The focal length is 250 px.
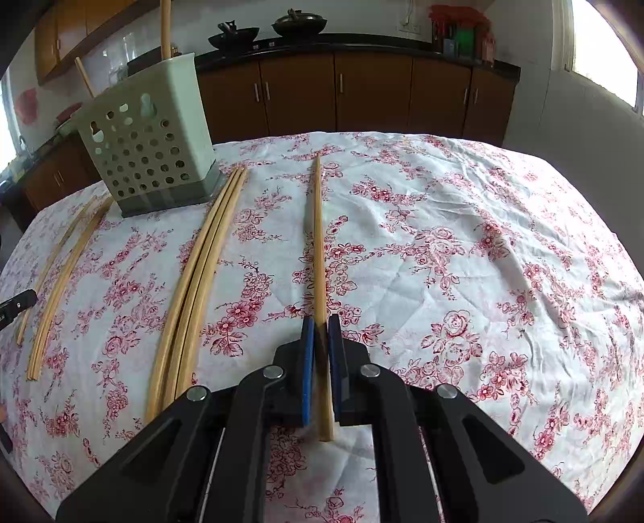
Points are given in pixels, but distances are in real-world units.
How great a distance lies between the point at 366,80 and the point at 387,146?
3.491 feet

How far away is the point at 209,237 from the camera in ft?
0.563

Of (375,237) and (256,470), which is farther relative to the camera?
(375,237)

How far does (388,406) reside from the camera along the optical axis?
2.40 inches

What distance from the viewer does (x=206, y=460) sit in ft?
0.163

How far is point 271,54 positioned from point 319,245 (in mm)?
1232

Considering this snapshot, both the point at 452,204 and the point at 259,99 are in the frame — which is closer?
the point at 452,204

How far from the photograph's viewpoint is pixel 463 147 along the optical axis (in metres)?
0.288

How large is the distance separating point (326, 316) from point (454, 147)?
0.306 metres

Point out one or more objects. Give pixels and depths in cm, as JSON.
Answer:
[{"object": "holder", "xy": [148, 157], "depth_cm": 16.8}]

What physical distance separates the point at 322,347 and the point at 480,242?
14.1 cm

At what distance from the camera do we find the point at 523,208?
19.6 cm

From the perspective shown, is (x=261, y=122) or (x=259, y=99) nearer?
(x=259, y=99)

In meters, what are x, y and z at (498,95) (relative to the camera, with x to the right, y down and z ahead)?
(1.065, -0.997, 0.947)

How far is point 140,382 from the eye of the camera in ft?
0.339

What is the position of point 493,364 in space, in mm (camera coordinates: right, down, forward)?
(93, 56, 103)

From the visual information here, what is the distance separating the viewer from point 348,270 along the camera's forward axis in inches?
6.00

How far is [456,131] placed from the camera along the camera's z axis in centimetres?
118.5
